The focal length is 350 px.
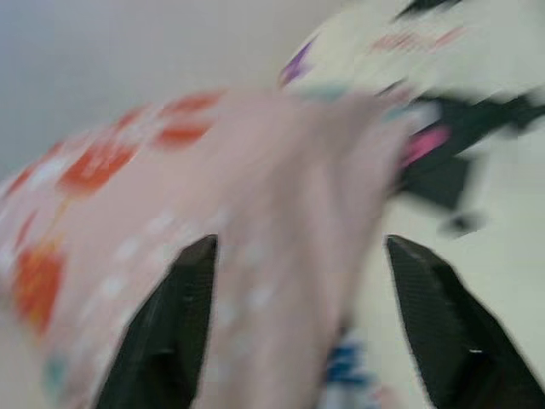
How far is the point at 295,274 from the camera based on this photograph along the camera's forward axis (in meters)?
0.235

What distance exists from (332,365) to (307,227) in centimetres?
9.4

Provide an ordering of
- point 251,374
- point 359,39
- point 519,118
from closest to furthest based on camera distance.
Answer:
point 251,374
point 519,118
point 359,39

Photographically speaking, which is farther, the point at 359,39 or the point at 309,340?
the point at 359,39

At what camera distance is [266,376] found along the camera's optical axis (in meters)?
0.199

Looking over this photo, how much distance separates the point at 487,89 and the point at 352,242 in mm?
239

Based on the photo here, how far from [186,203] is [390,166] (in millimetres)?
187

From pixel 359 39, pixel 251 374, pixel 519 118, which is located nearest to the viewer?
pixel 251 374

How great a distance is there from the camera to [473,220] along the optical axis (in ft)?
0.772

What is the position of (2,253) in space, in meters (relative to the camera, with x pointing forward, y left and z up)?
(0.298, 0.234, -0.046)

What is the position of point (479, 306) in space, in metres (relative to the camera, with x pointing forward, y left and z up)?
(0.077, -0.046, -0.024)

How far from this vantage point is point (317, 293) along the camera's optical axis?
0.772 feet

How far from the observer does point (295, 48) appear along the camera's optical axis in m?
0.842

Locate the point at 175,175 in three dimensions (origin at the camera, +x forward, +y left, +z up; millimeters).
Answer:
(257, 72, 19)

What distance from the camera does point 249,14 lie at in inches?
31.76

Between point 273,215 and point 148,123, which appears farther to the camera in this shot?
point 148,123

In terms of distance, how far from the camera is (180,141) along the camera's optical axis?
292 millimetres

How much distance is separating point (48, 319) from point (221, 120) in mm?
203

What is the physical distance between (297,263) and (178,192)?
0.320 feet

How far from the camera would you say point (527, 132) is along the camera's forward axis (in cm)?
28.2

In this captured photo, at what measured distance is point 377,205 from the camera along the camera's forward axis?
0.291 metres

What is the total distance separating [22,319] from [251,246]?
0.624ft

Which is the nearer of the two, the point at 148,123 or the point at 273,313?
the point at 273,313
